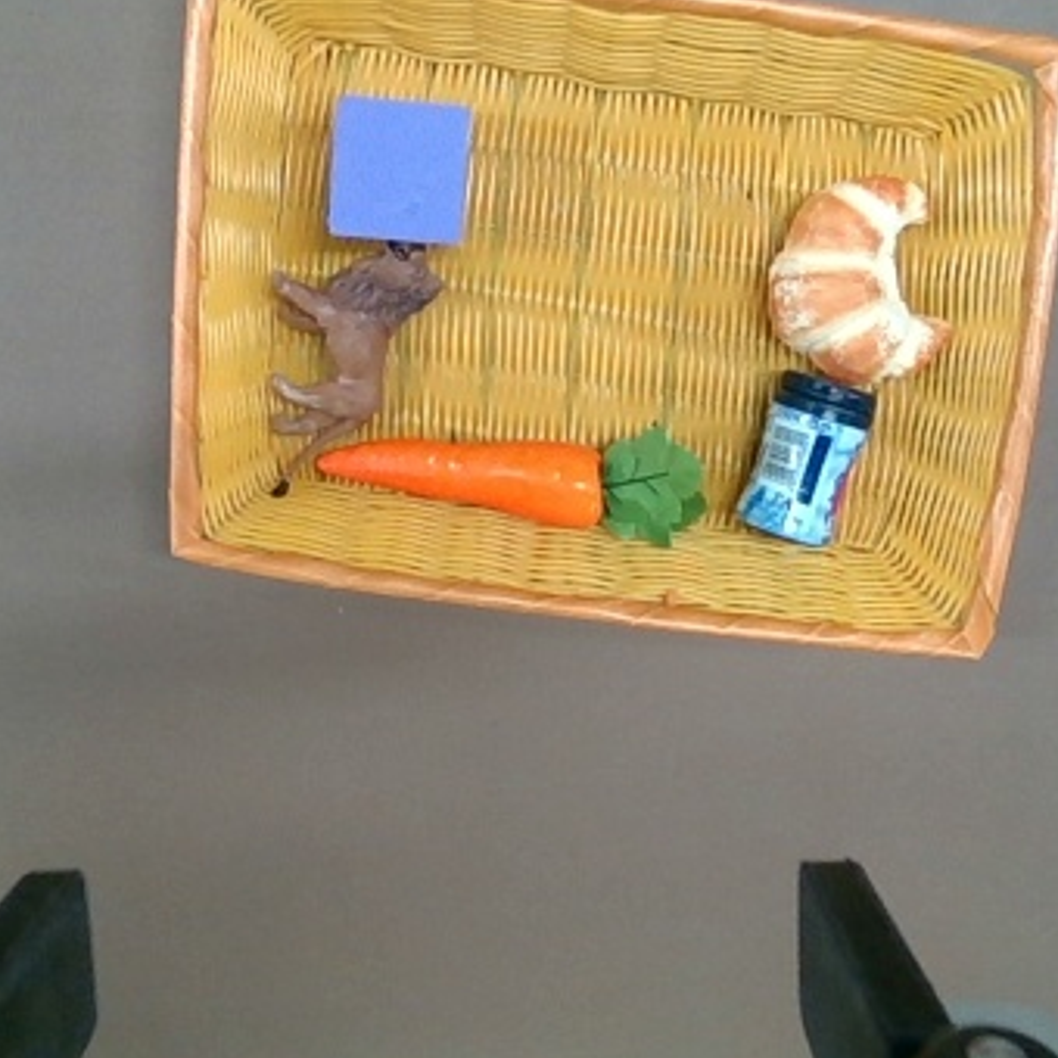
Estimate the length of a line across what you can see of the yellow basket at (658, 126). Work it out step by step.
Physical size ≈ 39.1 cm
Edges: (179, 246), (1043, 354)
Size in pixels = √((1043 − 179)² + (354 − 246)²) = 871 px
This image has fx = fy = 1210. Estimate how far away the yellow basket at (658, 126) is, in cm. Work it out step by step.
Distance from the camera = focal length × physical size / size in pixels = 1210 × 39.1 / 871 = 54.3 cm
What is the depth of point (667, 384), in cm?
60.1
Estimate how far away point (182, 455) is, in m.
0.541
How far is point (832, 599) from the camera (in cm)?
58.3
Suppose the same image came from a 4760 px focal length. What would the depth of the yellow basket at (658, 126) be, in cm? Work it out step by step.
Distance from the camera = focal length × physical size / size in pixels = 4760 × 39.1 / 871 = 213.7 cm
